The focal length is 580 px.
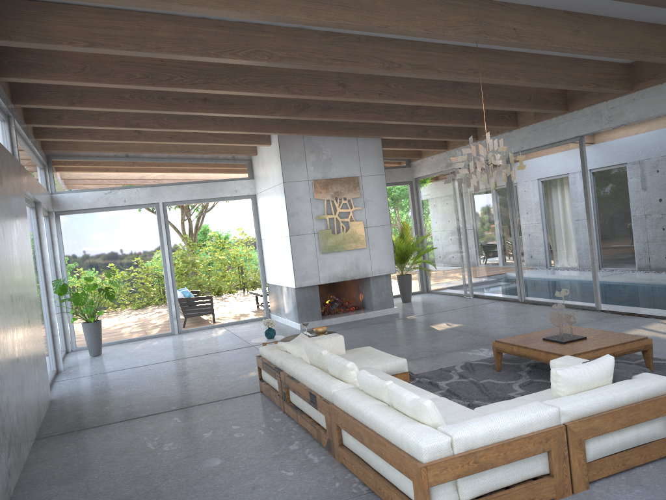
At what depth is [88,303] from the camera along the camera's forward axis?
10.4 meters

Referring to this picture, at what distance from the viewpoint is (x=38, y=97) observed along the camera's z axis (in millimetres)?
7343

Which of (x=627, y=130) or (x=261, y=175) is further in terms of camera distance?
(x=627, y=130)

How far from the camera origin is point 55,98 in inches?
292

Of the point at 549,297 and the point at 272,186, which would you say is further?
the point at 272,186

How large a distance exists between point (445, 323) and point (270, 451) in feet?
17.5

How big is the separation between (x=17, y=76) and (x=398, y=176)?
8810 mm

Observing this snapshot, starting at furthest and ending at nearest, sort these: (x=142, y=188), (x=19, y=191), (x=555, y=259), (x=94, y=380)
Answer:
(x=142, y=188)
(x=555, y=259)
(x=94, y=380)
(x=19, y=191)

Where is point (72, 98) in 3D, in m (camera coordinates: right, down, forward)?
(-3.38, -1.96, 7.49)

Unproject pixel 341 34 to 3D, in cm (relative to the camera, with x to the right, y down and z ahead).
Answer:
(10, -235, 631)

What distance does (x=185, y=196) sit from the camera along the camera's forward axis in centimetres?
1177

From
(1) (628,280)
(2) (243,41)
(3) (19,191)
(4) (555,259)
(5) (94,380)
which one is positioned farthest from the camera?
(1) (628,280)

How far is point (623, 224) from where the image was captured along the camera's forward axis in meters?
13.5

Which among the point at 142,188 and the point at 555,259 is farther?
the point at 142,188

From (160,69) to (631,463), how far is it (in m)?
6.07

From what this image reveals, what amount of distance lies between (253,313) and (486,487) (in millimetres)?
9443

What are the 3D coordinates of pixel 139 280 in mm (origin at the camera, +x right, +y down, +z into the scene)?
(-3857, 603, 11496)

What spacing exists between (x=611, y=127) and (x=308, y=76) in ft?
14.6

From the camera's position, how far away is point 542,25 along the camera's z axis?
5.83 m

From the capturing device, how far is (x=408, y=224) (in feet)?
40.7

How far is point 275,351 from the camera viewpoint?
239 inches

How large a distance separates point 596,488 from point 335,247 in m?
7.50

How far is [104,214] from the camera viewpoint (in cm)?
1127
